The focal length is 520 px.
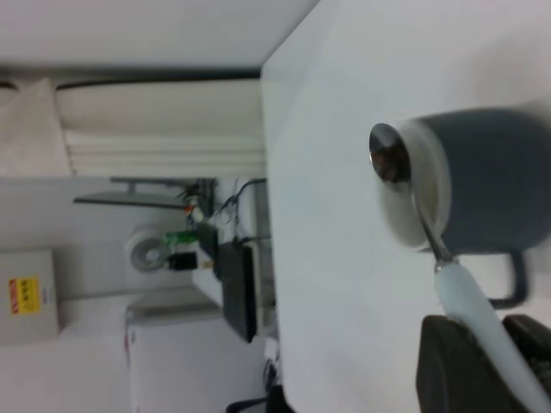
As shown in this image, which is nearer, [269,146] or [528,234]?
[528,234]

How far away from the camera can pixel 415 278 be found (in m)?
0.473

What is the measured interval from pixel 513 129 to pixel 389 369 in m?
0.316

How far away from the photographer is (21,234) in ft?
8.379

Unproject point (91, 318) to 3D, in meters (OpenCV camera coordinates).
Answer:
(-0.914, 0.549, 2.687)

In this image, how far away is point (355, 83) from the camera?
55.7 centimetres

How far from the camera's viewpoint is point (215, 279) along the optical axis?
181.8 cm

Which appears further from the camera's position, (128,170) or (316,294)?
(128,170)

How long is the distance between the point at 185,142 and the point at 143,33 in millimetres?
214

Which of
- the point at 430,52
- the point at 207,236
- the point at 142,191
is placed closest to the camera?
the point at 430,52

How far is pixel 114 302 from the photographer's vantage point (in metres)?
2.720

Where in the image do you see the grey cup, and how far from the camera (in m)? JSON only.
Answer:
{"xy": [491, 181], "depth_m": 0.281}

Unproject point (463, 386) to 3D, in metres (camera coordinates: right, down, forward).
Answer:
(0.034, 0.031, 0.092)

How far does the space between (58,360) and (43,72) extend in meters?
2.104

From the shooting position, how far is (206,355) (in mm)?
2712

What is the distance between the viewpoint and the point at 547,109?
318 mm

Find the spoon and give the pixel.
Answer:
(430, 233)

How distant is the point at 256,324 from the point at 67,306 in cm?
164.3

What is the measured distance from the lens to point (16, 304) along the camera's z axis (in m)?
2.563
